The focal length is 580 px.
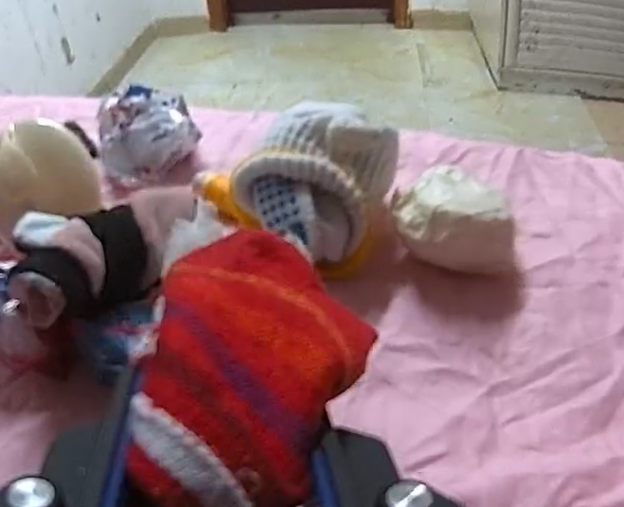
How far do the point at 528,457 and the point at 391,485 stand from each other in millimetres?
116

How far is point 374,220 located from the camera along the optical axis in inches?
9.30

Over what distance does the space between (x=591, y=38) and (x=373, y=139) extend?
6.395 feet

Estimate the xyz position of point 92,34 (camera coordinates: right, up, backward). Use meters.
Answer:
(-0.795, 0.825, -1.954)

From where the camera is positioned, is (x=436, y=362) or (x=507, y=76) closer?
(x=436, y=362)

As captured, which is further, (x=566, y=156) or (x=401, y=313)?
(x=566, y=156)

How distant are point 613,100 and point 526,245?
2010mm

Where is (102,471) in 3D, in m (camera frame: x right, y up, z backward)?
(-0.032, -0.035, -0.083)

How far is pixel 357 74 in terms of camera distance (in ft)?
6.850

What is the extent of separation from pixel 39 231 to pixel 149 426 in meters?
0.117

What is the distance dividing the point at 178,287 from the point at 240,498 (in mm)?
43

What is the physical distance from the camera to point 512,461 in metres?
0.177

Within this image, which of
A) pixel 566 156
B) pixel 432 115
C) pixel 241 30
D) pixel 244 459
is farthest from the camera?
pixel 241 30

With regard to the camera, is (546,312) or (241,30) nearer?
(546,312)

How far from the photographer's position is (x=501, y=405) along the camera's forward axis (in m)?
0.196

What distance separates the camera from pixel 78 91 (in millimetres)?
1881

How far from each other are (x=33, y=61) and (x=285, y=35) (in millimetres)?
1165

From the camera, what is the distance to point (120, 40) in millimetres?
2207

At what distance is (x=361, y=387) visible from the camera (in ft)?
0.678

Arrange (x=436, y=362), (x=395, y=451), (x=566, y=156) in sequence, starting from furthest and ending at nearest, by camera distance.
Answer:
(x=566, y=156) > (x=436, y=362) > (x=395, y=451)

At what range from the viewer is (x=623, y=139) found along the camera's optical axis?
5.584 feet

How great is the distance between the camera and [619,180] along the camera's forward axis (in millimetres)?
282

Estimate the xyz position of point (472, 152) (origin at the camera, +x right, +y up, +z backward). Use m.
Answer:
(0.088, 0.054, -0.307)
